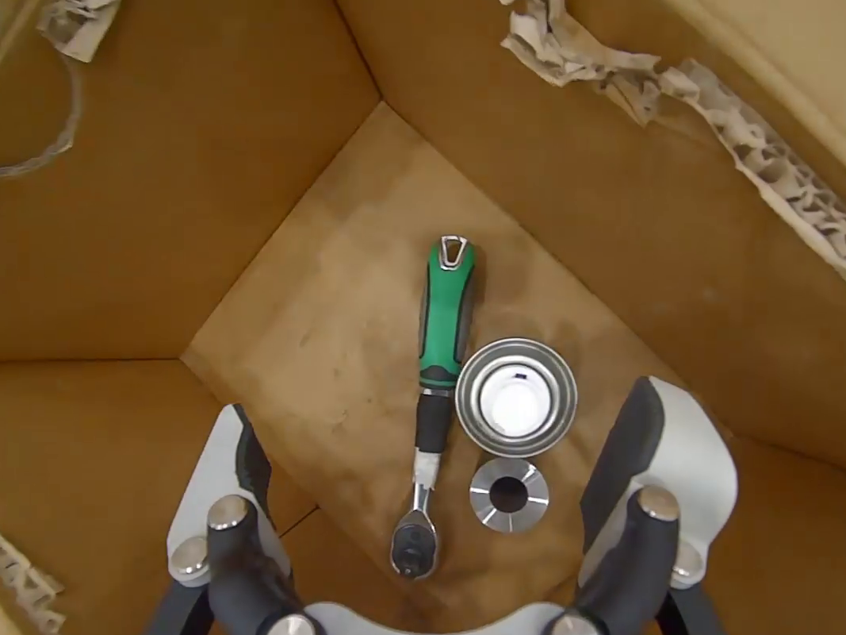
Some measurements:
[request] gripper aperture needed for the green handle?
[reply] Best guess: 1.1 inches.
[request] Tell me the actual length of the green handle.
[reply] Approximately 3.5 inches.
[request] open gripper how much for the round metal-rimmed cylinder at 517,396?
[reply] About 2.5 inches across.
